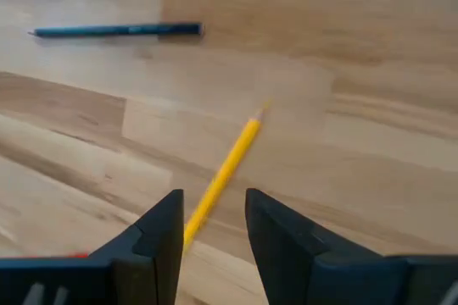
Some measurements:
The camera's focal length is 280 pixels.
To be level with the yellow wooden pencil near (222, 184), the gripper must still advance 72 millimetres.
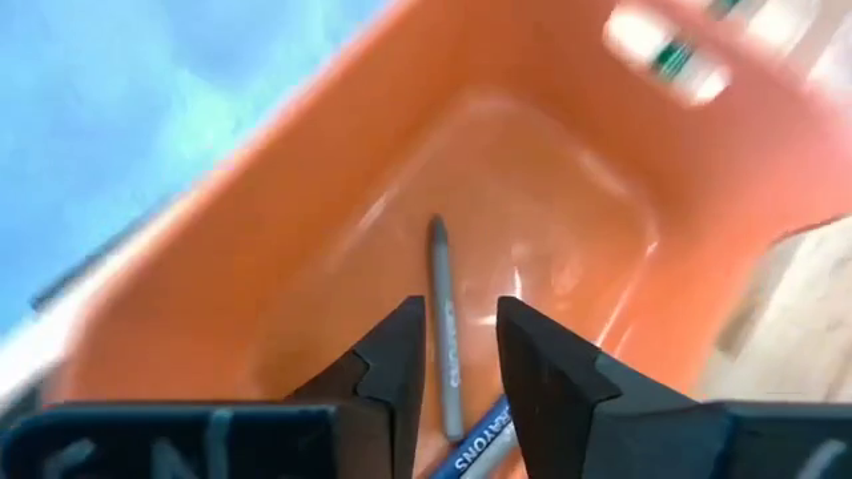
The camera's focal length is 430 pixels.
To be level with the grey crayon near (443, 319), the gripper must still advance 55 millimetres.
